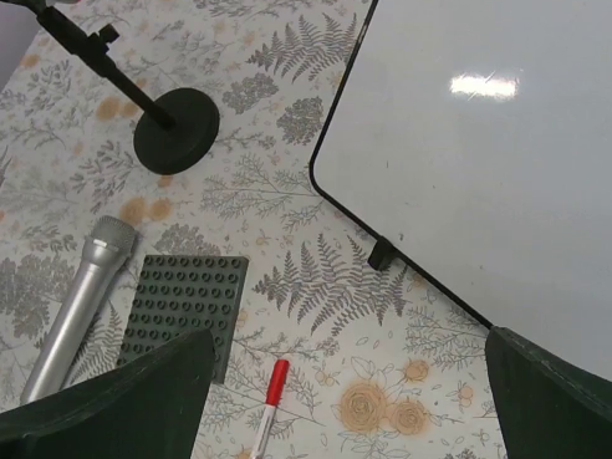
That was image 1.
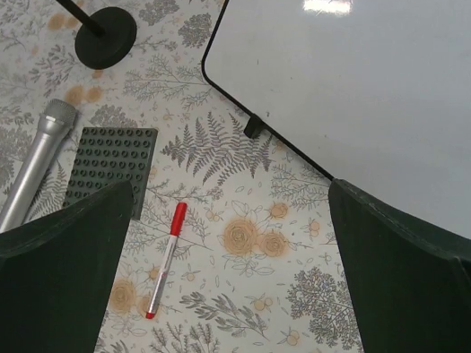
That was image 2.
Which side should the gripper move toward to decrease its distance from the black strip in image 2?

right

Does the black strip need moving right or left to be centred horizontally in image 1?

left

